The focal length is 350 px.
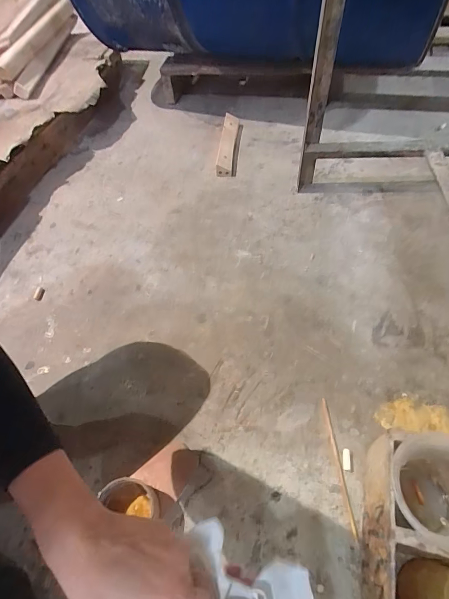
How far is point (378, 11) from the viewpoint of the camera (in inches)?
30.40

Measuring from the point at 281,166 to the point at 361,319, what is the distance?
1.753ft

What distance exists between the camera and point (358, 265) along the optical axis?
75.5 cm

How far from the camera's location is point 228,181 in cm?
95.4

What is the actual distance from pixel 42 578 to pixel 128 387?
0.928 ft

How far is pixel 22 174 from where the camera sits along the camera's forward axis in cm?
97.1

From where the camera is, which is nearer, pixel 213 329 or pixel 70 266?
pixel 213 329

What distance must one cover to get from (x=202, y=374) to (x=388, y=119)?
3.289 ft

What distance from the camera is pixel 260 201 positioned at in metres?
0.889

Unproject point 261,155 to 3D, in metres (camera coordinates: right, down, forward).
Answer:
(0.107, -0.419, 1.034)

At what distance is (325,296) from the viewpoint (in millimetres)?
708

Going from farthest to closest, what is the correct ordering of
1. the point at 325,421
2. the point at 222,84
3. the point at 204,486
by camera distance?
the point at 222,84 → the point at 325,421 → the point at 204,486

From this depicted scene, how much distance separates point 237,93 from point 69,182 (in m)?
0.670

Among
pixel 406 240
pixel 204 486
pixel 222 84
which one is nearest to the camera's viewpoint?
pixel 204 486

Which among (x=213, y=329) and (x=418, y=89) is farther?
(x=418, y=89)

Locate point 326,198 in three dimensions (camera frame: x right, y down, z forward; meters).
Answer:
(0.254, -0.250, 0.888)

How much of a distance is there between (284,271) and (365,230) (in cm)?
22.5

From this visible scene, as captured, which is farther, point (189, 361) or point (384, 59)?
point (384, 59)

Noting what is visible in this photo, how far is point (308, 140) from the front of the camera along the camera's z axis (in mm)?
844

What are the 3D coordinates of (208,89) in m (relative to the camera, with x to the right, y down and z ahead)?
(-0.060, -0.742, 1.263)

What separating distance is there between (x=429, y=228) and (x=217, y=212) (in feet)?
1.605

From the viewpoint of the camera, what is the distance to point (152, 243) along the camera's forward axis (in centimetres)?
83.4

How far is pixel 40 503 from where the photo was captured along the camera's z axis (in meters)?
0.248
